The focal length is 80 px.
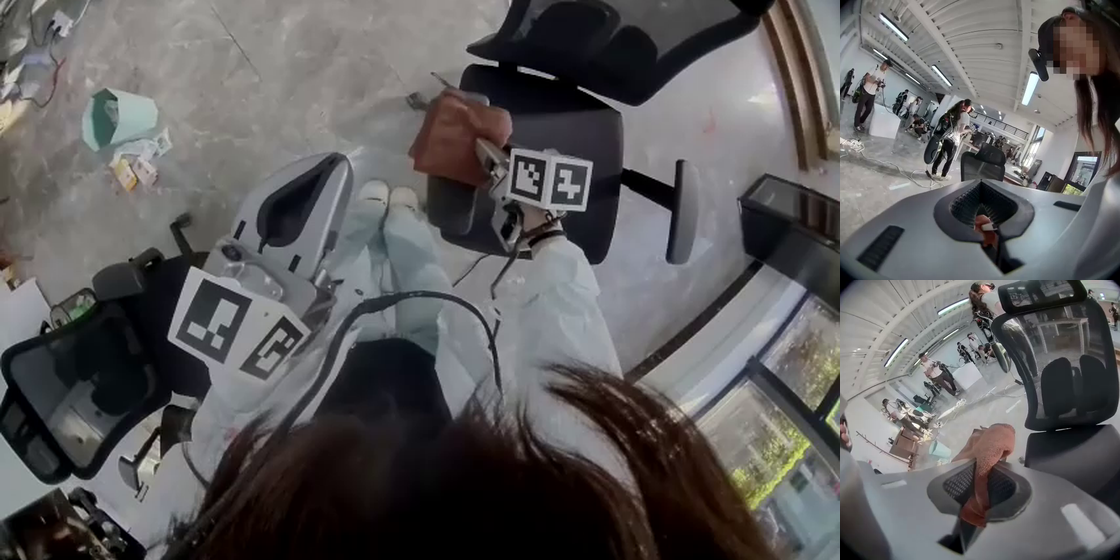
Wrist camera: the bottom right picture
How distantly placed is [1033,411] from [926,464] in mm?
2187

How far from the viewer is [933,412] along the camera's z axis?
11.532ft

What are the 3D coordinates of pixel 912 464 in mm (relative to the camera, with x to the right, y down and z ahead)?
(-2119, 1380, 2027)

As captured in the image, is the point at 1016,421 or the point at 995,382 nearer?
the point at 1016,421

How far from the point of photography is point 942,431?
6.516 ft

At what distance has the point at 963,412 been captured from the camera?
1.896m

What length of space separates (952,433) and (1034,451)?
1563 mm

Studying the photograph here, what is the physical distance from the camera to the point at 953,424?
6.109ft

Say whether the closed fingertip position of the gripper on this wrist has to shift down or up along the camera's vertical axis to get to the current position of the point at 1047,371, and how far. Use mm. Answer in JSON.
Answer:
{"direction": "up", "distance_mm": 228}

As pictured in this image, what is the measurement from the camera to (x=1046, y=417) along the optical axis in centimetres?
29.5

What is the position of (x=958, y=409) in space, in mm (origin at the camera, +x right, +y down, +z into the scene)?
(-548, -262, 2115)

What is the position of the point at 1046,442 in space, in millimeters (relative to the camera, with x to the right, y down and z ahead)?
(312, 106, 316)

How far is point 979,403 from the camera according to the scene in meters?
1.702

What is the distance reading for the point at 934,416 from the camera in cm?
310.2

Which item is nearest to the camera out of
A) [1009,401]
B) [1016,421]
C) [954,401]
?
[1016,421]

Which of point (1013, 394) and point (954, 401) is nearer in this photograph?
point (1013, 394)

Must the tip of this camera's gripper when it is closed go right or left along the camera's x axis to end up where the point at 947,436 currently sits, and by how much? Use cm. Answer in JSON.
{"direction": "left", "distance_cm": 67.4}

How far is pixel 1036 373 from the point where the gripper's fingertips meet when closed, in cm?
33.5

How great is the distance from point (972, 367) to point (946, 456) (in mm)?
2590

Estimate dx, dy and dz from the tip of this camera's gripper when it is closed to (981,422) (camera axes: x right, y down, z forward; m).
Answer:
(0.032, -0.002, 1.221)

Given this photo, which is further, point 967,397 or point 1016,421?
point 967,397

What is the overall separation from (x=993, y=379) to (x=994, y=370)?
2.230 feet

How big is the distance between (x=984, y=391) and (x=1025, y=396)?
1.065 m

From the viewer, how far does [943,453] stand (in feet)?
3.921

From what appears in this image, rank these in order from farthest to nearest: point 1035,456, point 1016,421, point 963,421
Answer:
point 963,421 > point 1016,421 > point 1035,456

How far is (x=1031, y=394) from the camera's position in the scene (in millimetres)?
292

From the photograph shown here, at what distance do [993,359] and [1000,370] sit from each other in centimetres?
146.7
